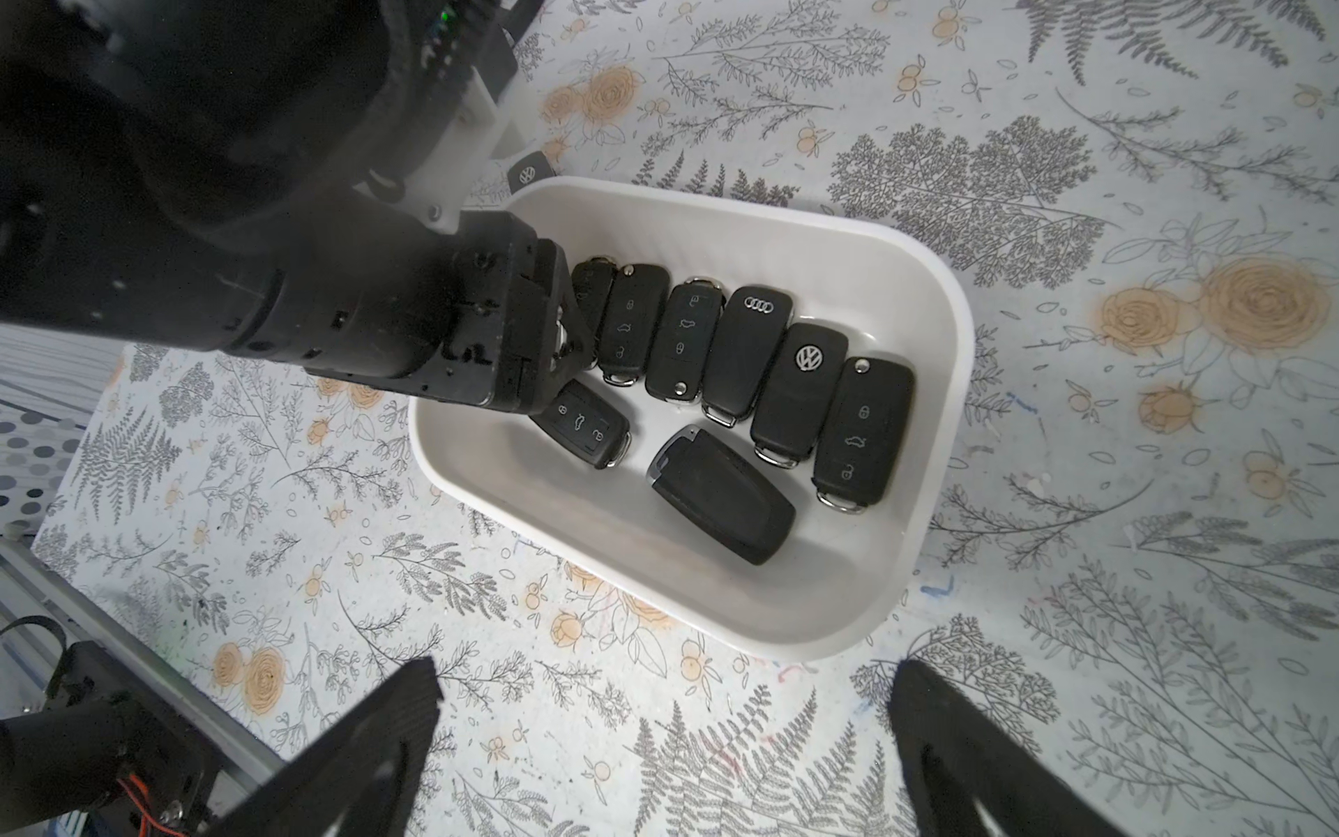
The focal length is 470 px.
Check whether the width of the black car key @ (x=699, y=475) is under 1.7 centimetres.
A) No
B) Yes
A
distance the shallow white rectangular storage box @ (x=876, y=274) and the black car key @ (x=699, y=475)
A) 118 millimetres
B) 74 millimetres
A
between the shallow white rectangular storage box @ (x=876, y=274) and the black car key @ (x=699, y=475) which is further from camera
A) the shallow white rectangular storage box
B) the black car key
B
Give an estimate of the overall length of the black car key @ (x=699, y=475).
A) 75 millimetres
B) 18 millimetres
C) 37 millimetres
A
